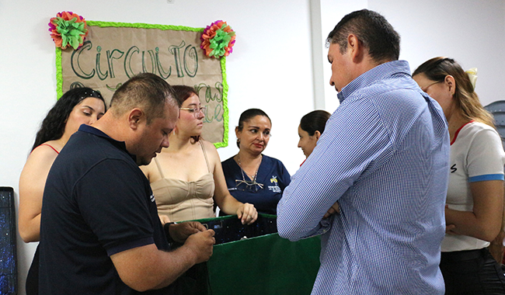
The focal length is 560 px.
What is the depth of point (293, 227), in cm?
158.0
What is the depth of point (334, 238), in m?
1.629
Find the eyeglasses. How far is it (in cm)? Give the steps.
Pixel: (248, 185)
Opposite edges: (235, 182), (262, 187)
Span in pixels = √((262 − 235)² + (187 − 182)²) = 27 px
Real span ≈ 14.3 cm
Distance = focal length × real span ÷ span in pixels = 560 × 14.3 ÷ 27 = 296.6 cm
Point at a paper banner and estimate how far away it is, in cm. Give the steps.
Pixel: (149, 57)
Opposite edges: (56, 49), (227, 86)
Span in pixels = √((227 − 56)² + (86 − 49)²) = 175 px
Real span ≈ 100.5 cm
Distance = focal length × real span ÷ span in pixels = 560 × 100.5 ÷ 175 = 321.6 cm
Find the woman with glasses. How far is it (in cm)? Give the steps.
Pixel: (191, 171)
Opposite edges: (174, 87), (202, 217)
Span in pixels = √((202 − 174)² + (217 − 87)²) = 133 px
Real span ≈ 58.4 cm
Distance = focal length × real span ÷ span in pixels = 560 × 58.4 ÷ 133 = 245.9 cm
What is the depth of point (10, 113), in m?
2.887
